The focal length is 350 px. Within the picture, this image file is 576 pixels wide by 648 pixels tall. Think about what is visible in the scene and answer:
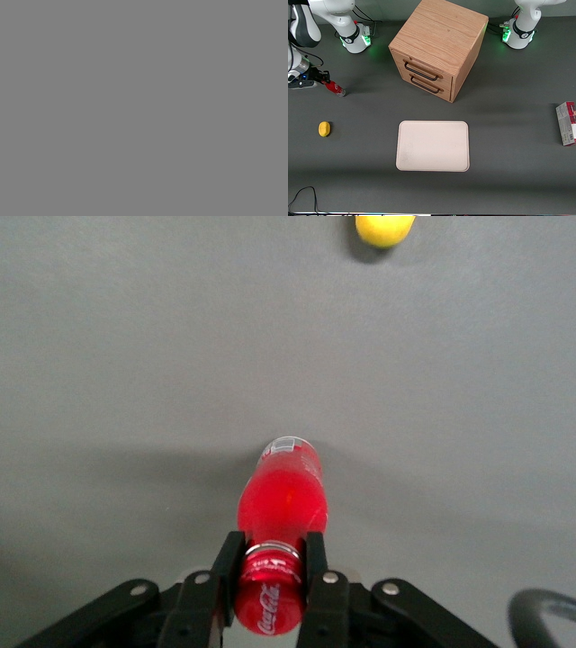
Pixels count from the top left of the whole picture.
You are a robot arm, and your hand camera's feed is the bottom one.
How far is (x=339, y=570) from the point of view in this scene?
1.184 feet

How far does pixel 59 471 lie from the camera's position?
343mm

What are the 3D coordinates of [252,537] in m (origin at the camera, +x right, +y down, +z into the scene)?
(-0.017, 0.046, 0.151)

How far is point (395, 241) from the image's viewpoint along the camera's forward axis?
0.261 meters

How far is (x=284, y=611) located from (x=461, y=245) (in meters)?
0.311

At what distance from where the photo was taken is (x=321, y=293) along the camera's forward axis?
0.299 meters

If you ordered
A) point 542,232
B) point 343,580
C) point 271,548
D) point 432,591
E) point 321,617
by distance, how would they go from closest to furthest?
point 321,617 → point 343,580 → point 271,548 → point 542,232 → point 432,591

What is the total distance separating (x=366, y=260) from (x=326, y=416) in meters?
0.138

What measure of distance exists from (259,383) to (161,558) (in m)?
0.212

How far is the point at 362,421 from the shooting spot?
0.324 meters

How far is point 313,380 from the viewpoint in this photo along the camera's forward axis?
31.6 cm

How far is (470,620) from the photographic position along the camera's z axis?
1.222ft

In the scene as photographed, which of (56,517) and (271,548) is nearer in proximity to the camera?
(271,548)

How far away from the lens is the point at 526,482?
13.17 inches

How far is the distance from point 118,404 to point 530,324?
380 millimetres

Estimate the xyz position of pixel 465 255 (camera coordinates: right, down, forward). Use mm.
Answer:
(146, -149, 289)

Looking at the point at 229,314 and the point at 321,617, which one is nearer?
the point at 321,617
